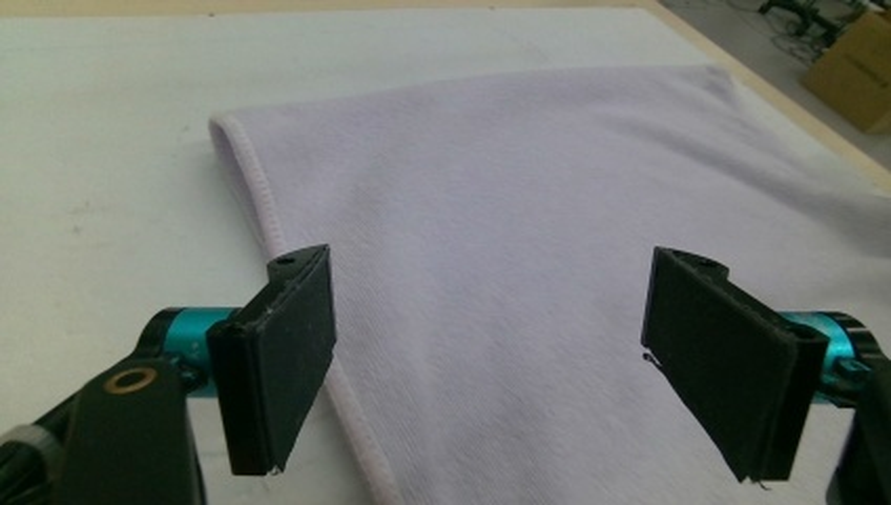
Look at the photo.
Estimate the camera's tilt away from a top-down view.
~41 degrees
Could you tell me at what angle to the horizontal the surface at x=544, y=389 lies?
~0 degrees
